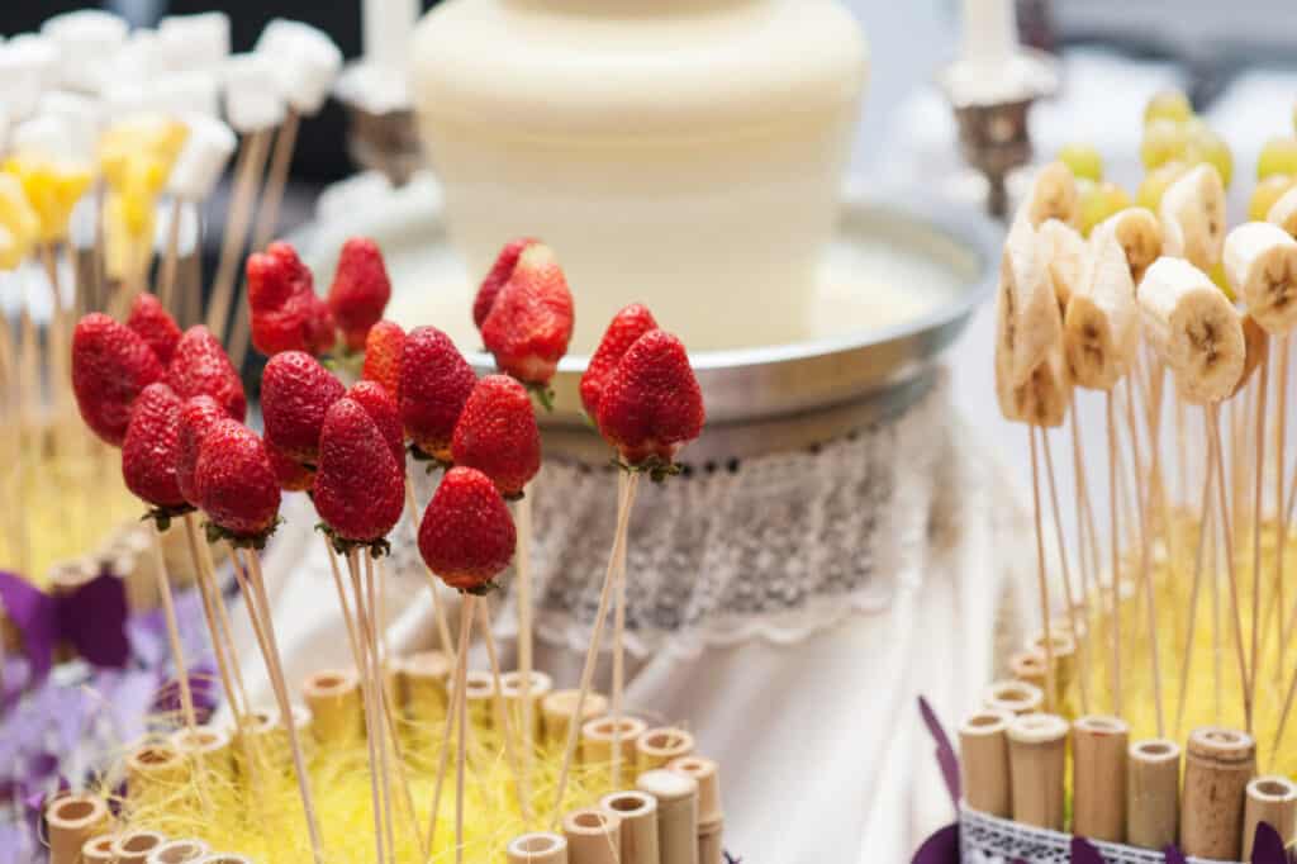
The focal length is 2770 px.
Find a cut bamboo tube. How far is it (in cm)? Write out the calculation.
Location: (1216, 792)
Endpoints: (1207, 858), (1222, 727)
Size in pixels = sqrt((1222 - 1207)^2 + (858 - 727)^2) = 132 px
Physical size ≈ 3.8 cm
Distance = focal length * physical size / size in pixels = 2770 * 3.8 / 132 = 79.7 cm
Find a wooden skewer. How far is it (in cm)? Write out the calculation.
Location: (594, 640)
Endpoints: (552, 829), (633, 474)
Size in pixels = sqrt((633 - 552)^2 + (829 - 474)^2) = 364 px
Physical size ≈ 10.1 cm
Distance = focal length * physical size / size in pixels = 2770 * 10.1 / 364 = 76.9 cm
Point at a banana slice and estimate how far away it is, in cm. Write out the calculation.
Location: (1025, 308)
Endpoints: (1022, 383), (1025, 219)
Size in pixels = sqrt((1025 - 1022)^2 + (383 - 219)^2) = 164 px
Physical size ≈ 4.6 cm
Distance = focal length * physical size / size in pixels = 2770 * 4.6 / 164 = 77.7 cm
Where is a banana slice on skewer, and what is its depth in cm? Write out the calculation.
Location: (1101, 319)
Endpoints: (1094, 388), (1111, 233)
Size in pixels = sqrt((1111 - 1094)^2 + (388 - 233)^2) = 156 px
Physical size ≈ 4.4 cm
Distance = focal length * physical size / size in pixels = 2770 * 4.4 / 156 = 78.1 cm
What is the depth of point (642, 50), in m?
0.943
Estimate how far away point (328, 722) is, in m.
0.871
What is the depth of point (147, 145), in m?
0.987
